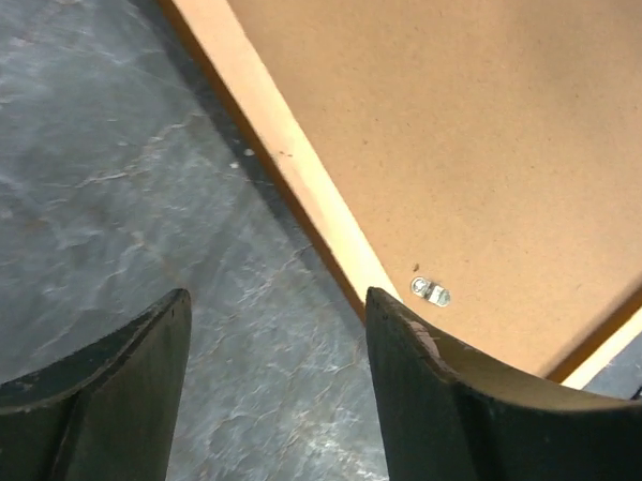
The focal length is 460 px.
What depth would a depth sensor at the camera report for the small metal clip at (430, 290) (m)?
0.211 meters
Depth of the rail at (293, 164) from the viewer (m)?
0.161 meters
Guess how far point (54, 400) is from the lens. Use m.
0.062 meters
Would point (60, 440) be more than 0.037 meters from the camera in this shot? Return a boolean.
True
